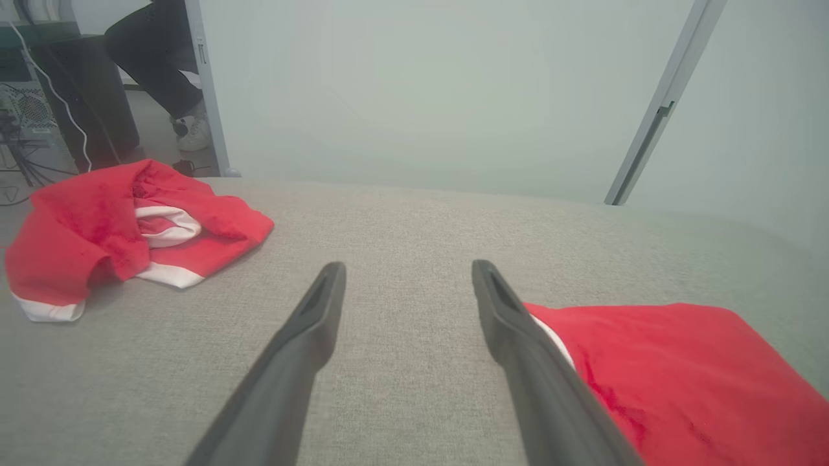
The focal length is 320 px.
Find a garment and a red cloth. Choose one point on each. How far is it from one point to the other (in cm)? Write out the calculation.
Garment: at (131, 221), depth ≈ 26.2 cm
Red cloth: at (709, 403), depth ≈ 19.2 cm
Difference in the image plane ≈ 44.5 cm
Depth difference = 26.2 - 19.2 = 7.0 cm
Straight-line distance = √(difference in the image plane² + depth difference²) = √(44.5² + 7.0²) = 45.0 cm
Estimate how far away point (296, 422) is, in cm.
6.5
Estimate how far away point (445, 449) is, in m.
0.184
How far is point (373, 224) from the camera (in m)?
0.362
